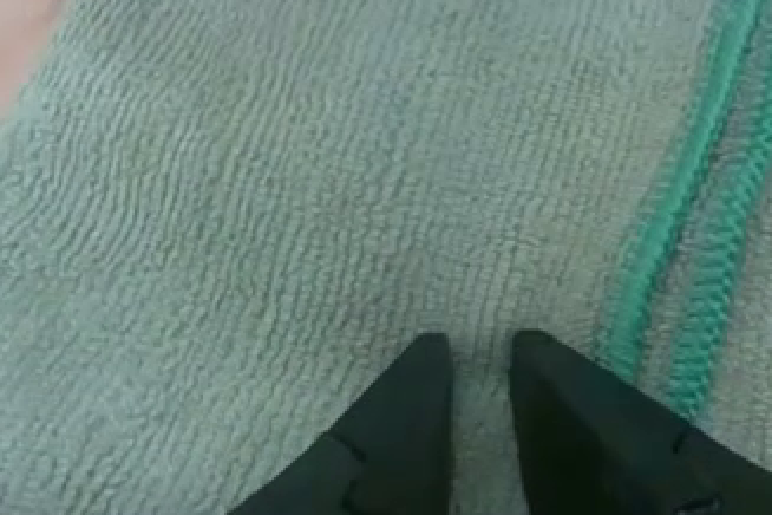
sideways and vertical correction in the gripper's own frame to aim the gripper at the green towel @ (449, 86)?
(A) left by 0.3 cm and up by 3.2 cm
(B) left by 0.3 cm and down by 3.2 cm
A
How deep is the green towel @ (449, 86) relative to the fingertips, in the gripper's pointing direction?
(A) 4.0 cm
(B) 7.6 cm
A
